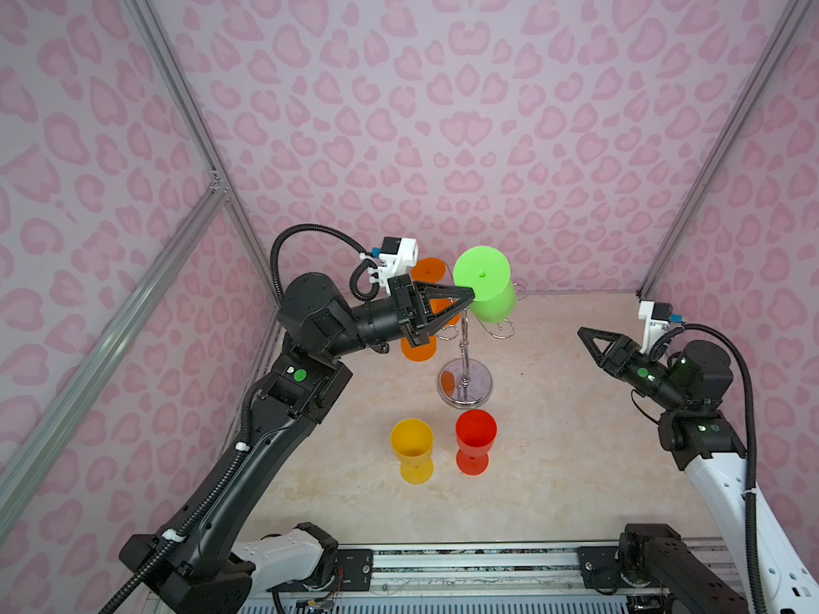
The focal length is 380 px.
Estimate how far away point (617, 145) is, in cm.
91.2
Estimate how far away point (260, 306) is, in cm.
116.7
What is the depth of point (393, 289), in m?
0.461
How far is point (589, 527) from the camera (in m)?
0.816
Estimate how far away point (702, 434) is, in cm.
52.4
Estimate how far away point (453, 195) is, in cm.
101.0
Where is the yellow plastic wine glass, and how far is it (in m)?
(412, 439), 0.808 m
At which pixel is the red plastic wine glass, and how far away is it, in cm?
(476, 430), 77.1 cm
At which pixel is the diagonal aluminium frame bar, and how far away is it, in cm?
(181, 244), 77.9 cm
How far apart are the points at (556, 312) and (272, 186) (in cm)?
87.1
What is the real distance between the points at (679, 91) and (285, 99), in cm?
85.1
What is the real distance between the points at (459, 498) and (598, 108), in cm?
91.7
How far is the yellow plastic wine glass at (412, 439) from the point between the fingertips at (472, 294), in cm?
42.4
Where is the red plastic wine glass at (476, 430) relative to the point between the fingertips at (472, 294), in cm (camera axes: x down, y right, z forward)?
25.0, 2.9, 26.7
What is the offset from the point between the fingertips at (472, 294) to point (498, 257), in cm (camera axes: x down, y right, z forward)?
-5.0, 3.4, -0.2
